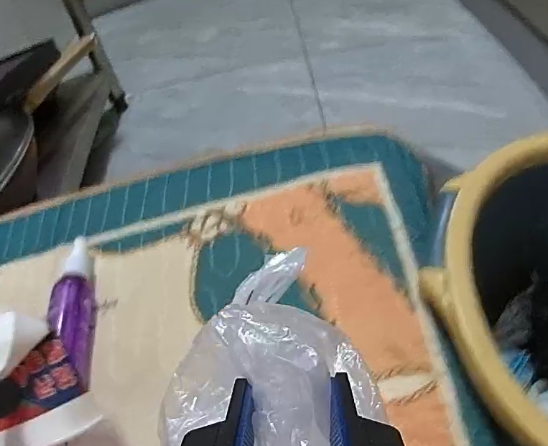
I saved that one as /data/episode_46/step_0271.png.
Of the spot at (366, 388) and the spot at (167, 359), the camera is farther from the spot at (167, 359).
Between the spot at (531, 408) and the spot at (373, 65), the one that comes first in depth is the spot at (531, 408).
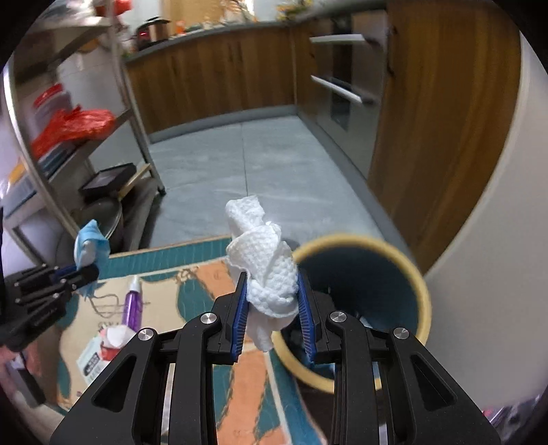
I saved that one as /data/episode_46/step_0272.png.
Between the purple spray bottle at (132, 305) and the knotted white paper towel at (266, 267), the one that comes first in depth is the knotted white paper towel.
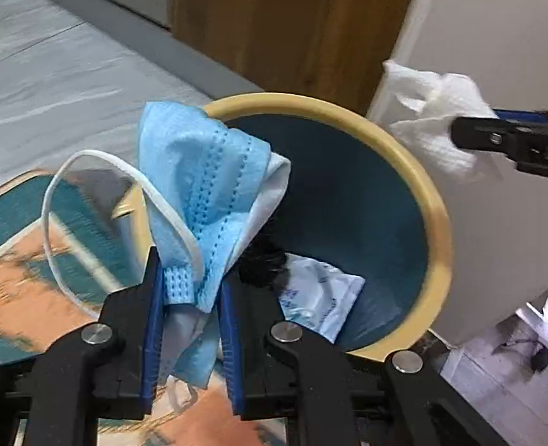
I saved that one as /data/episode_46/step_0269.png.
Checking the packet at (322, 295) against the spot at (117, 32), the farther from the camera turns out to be the spot at (117, 32).
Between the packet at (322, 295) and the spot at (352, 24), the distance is 339 mm.
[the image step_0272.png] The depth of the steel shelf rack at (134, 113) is 612 mm.
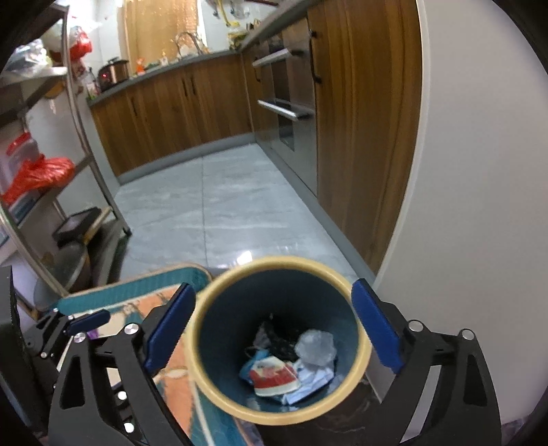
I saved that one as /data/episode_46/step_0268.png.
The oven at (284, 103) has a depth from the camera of 723 mm.
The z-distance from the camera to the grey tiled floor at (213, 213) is 929 mm.
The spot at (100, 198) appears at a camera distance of 1080 mm.
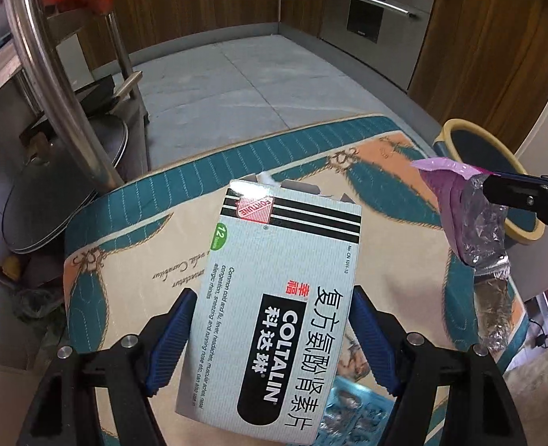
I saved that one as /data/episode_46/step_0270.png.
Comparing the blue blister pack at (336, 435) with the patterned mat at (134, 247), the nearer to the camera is the blue blister pack.
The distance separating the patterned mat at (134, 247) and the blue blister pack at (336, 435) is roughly 253 mm.
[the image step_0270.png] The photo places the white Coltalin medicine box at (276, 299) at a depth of 104 mm.
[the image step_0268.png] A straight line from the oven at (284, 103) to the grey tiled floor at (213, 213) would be 566 mm long.
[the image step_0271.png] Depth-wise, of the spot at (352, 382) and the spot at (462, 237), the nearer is the spot at (352, 382).
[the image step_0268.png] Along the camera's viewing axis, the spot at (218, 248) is 754 mm out.
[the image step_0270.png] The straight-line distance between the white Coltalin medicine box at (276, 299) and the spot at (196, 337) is 42 mm.
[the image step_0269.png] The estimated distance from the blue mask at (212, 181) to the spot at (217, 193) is 3 mm.
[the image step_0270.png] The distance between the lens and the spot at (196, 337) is 99 mm.
